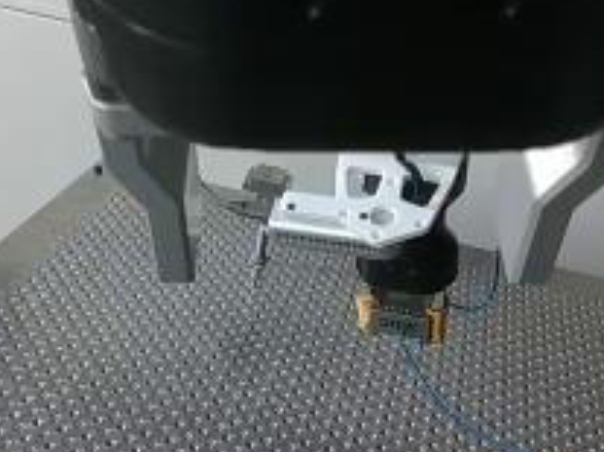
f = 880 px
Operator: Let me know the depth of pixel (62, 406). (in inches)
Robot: The depth is 27.6 in.
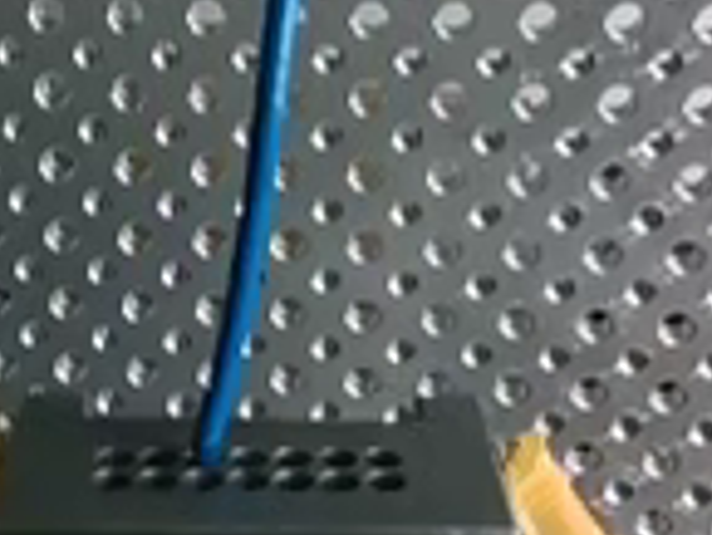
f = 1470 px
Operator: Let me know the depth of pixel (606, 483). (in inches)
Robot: The depth is 16.1 in.
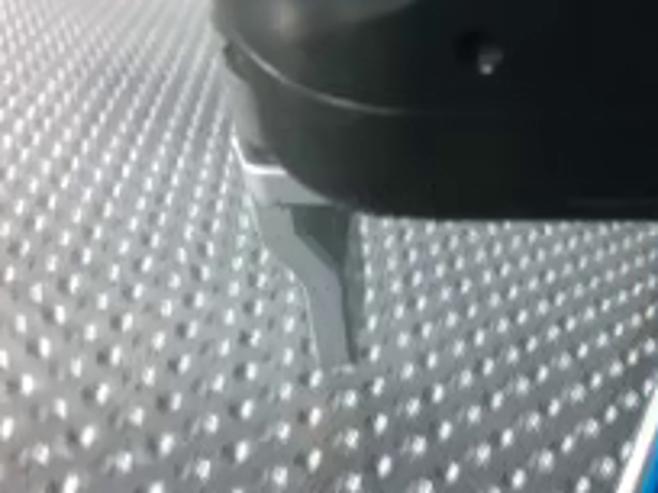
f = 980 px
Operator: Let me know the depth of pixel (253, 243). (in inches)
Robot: The depth is 15.4 in.
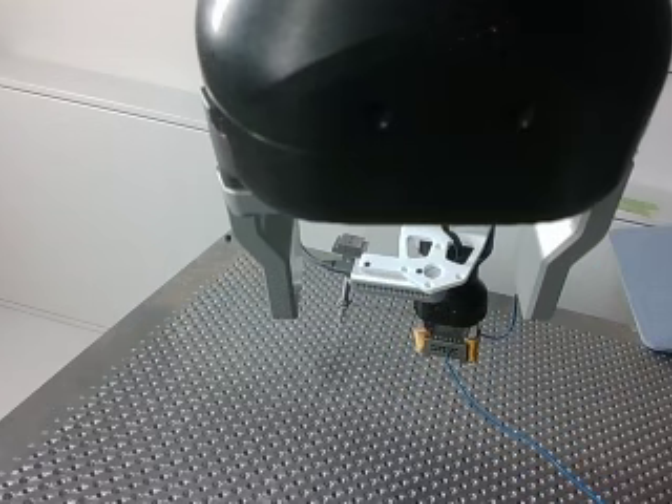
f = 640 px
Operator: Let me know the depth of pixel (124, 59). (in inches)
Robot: The depth is 71.3 in.
